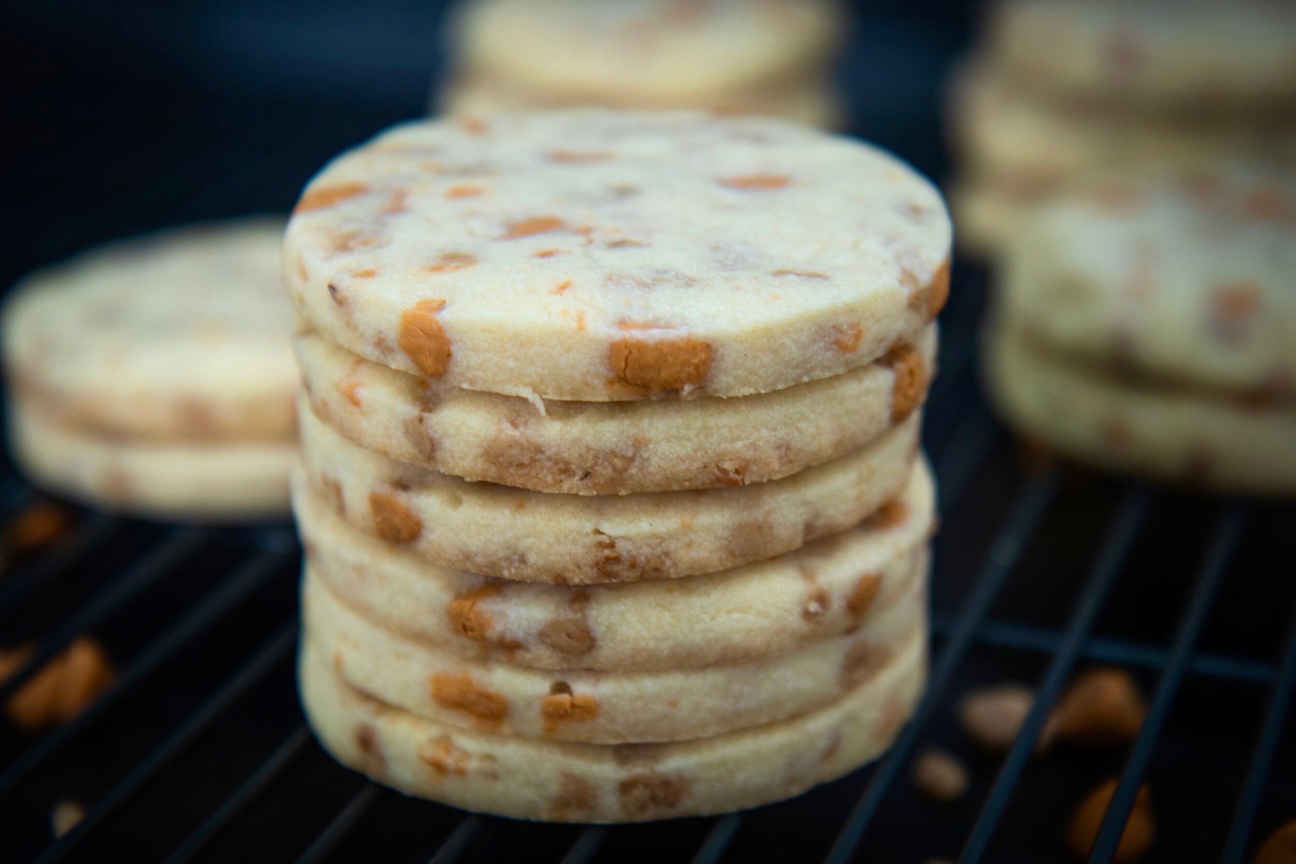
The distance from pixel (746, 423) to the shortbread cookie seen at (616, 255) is 0.020m.
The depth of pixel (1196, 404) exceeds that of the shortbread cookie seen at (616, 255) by 0.064m.
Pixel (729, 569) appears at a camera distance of 0.197m.
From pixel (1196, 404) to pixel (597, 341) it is 0.103m.
